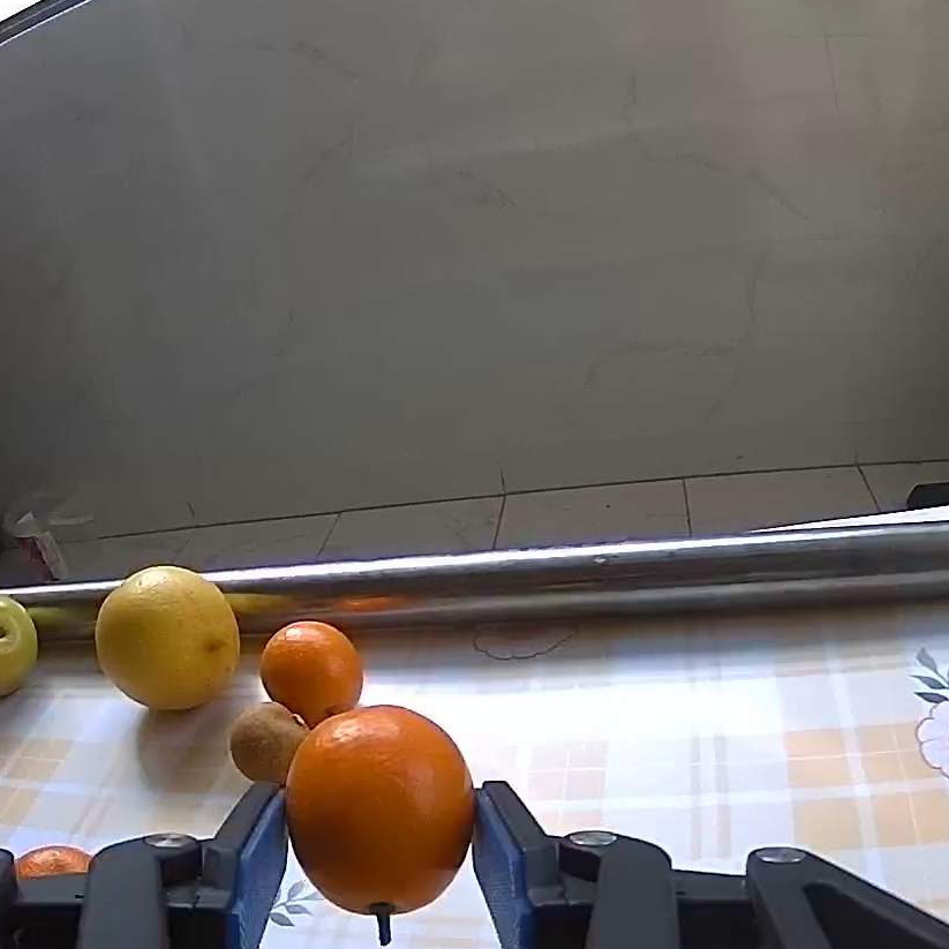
To get the brown fruit at (266, 731) to the horizontal middle of the wrist-camera image, which way does it need to be moved sideways? Format: JSON
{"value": "right"}
The orange at (376, 793) is the target. Does the brown fruit at (266, 731) need to go farther from the camera or closer to it to reach it? Answer with one word. Format: JSON
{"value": "closer"}
With the gripper camera view in mind, would the orange at (376, 793) be narrower than 1.6 cm? Format: JSON
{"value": false}
